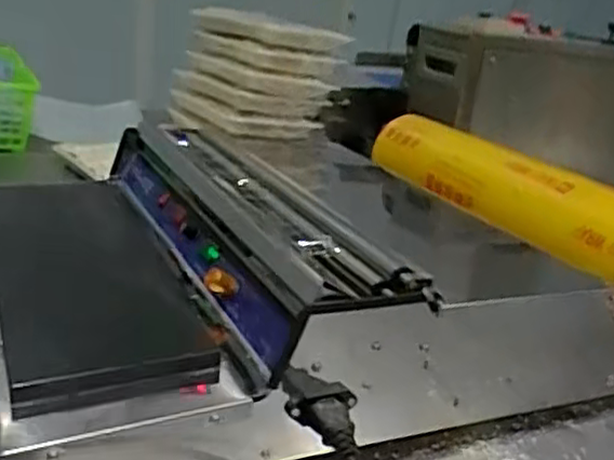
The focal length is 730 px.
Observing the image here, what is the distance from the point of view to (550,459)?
1.714ft

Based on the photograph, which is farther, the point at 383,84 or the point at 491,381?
the point at 383,84

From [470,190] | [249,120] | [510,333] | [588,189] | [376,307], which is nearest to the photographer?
[376,307]

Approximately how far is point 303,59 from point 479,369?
65.1 cm

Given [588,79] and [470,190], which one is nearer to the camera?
[470,190]

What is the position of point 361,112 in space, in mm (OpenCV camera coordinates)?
(93, -201, 1244)

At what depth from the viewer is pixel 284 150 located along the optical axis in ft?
3.52

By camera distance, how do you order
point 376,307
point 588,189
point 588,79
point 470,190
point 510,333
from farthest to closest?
1. point 588,79
2. point 470,190
3. point 588,189
4. point 510,333
5. point 376,307

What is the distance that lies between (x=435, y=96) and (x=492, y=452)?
0.82 m

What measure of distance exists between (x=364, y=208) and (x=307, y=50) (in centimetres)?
33.4

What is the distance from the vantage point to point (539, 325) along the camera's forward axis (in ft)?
1.94

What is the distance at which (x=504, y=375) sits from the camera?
616mm

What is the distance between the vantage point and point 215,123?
1029 mm

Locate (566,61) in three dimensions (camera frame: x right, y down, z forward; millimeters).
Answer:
(403, -262, 1127)

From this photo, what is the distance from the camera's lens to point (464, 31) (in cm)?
112.0

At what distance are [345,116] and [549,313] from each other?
681 mm

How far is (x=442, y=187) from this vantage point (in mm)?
862

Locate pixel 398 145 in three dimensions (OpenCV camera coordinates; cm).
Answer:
(12.1, -11.2, 96.2)

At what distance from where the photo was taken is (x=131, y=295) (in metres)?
0.71

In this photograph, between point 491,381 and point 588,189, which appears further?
point 588,189

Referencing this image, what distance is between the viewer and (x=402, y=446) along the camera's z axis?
1.682 ft

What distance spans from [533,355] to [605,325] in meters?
0.06

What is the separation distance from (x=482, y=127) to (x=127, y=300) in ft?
2.20
